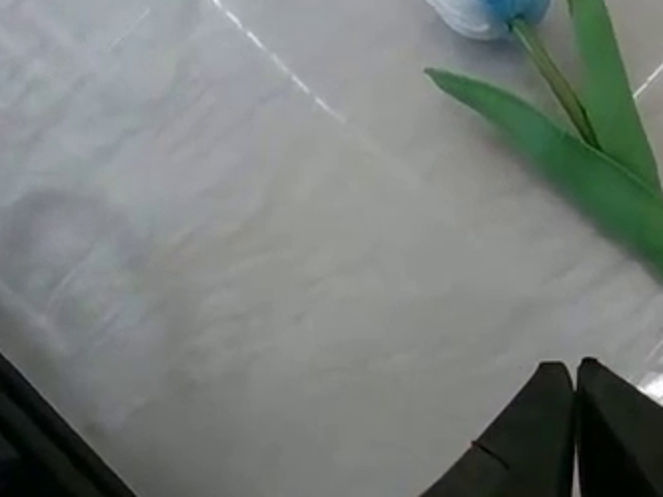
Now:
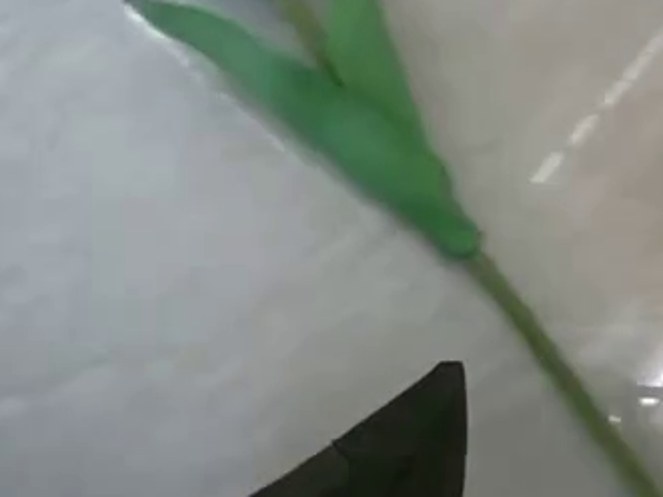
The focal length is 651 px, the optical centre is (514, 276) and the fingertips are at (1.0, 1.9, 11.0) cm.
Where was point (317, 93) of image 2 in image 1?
[582, 157]
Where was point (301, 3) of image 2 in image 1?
[562, 81]
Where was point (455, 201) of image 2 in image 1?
out of view
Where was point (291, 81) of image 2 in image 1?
[559, 145]
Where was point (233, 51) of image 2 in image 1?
[513, 119]
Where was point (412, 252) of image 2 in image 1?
[643, 279]
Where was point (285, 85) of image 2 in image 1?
[553, 148]
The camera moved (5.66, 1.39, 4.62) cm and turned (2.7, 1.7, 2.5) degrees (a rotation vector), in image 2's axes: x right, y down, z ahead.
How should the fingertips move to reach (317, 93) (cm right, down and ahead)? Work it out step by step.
In image 1: (582, 157)
Lens distortion: small
Corrected for the turn = (582, 157) rotated by (-2.7, -1.7, -2.5) degrees = (558, 186)
Parallax in x = 558 - 317 = 241 px
Pixels from centre = 558 - 514 = 44 px
Depth = (focal length · move right - pixels from centre · move ahead) / parallax = (651 · 5.66 - 44 · 4.62) / 241 = (3684.66 - 203.28) / 241 = 3481.38 / 241 = 14.4 cm
Right of the camera = (x - centre x) · depth / focal length = (317 - 514) · 14.4 / 651 = -4.4 cm
Down from the camera = (y - centre y) · depth / focal length = (93 - 276) · 14.4 / 651 = -4.0 cm
From the fingertips = (right, down, depth) - fingertips = (-4.4, -4.0, 14.4) - (1.0, 1.9, 11.0) = (-5.4, -5.9, 3.4) cm
Is that point where the fingertips would close? no
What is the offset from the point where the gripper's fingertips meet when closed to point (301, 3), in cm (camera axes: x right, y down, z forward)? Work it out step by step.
In image 1: (562, 81)
Lens distortion: small
Corrected for the turn = (562, 81) rotated by (-2.7, -1.7, -2.5) degrees = (534, 113)
Parallax in x = 534 - 301 = 233 px
Pixels from centre = 534 - 514 = 20 px
Depth = (focal length · move right - pixels from centre · move ahead) / parallax = (651 · 5.66 - 20 · 4.62) / 233 = (3684.66 - 92.4) / 233 = 3592.26 / 233 = 15.4 cm
Right of the camera = (x - centre x) · depth / focal length = (301 - 514) · 15.4 / 651 = -5.0 cm
Down from the camera = (y - centre y) · depth / focal length = (3 - 276) · 15.4 / 651 = -6.5 cm
From the fingertips = (right, down, depth) - fingertips = (-5.0, -6.5, 15.4) - (1.0, 1.9, 11.0) = (-6.0, -8.4, 4.4) cm
Is that point where the fingertips would close? no
